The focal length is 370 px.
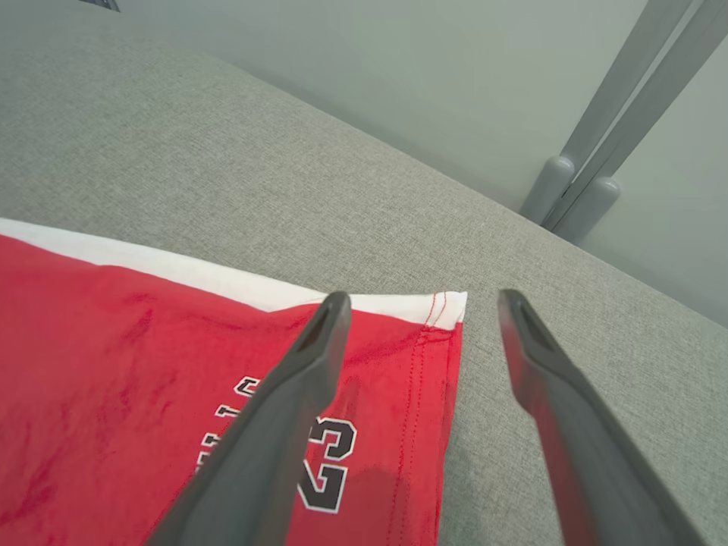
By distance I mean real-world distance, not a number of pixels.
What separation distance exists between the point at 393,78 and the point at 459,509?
1.796 ft

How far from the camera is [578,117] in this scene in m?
0.425

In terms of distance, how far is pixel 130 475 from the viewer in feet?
0.513

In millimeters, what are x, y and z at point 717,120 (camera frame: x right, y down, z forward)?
(366, -160, 336)

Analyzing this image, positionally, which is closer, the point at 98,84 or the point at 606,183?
the point at 98,84

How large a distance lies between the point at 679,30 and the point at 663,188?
184mm

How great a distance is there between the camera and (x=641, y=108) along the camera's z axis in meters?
0.374

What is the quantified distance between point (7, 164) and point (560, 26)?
0.494m

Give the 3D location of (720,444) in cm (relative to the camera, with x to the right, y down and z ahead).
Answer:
(20.3, 9.8, 18.4)

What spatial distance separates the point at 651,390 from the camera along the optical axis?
0.655 feet

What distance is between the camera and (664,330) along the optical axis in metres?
0.225

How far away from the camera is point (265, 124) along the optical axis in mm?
302

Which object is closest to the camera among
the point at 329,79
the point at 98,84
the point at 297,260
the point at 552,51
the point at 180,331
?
the point at 180,331

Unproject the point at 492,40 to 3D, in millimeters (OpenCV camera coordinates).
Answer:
(152, -277, 423)

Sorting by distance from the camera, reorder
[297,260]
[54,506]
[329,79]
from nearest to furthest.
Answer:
1. [54,506]
2. [297,260]
3. [329,79]

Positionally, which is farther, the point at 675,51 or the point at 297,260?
the point at 675,51

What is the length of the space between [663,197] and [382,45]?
16.87 inches

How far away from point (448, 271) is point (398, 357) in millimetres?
73

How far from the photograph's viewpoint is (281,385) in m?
0.077

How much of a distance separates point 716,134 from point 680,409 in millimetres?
333

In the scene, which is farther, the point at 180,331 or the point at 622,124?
the point at 622,124

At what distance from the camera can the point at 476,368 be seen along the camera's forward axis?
0.201 meters

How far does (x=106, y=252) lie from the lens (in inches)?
8.07
